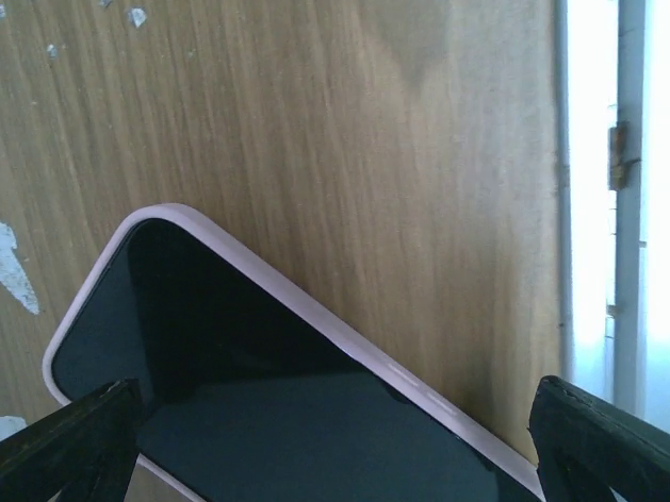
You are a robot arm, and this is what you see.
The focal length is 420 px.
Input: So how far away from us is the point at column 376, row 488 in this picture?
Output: approximately 127 millimeters
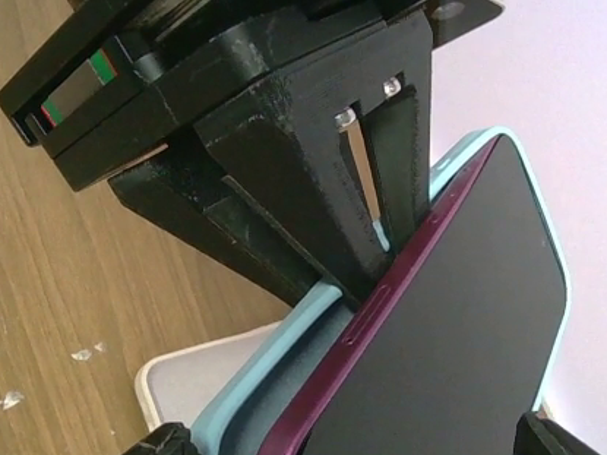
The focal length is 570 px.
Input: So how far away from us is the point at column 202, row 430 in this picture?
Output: approximately 96 millimeters
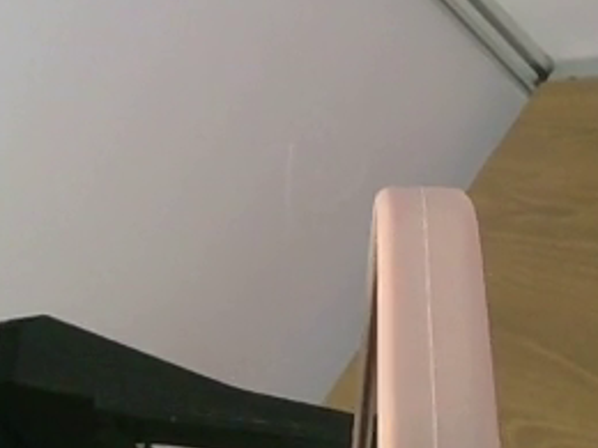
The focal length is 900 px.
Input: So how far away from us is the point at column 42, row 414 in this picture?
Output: approximately 176 millimeters
